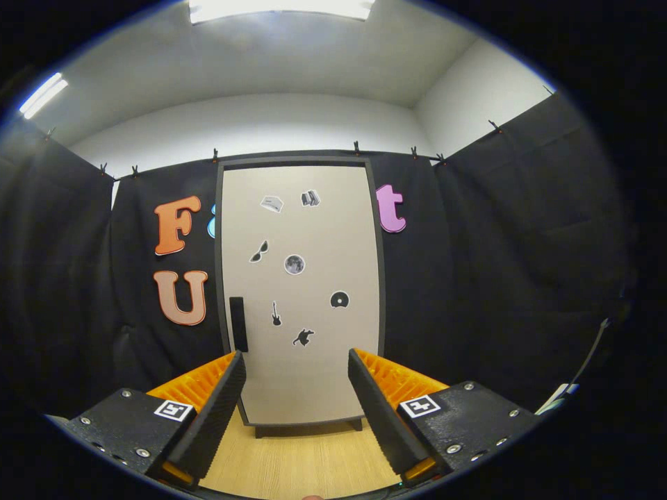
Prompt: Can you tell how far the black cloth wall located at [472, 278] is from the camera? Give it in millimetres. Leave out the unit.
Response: 1029

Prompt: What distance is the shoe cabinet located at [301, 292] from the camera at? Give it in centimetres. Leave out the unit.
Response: 49.8

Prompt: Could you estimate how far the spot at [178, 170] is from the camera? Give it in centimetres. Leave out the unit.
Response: 95.7

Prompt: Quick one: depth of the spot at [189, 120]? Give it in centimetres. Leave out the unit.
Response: 122.9

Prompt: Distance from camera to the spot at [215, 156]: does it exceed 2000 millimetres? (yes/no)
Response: no

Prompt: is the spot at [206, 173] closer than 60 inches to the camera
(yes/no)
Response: yes

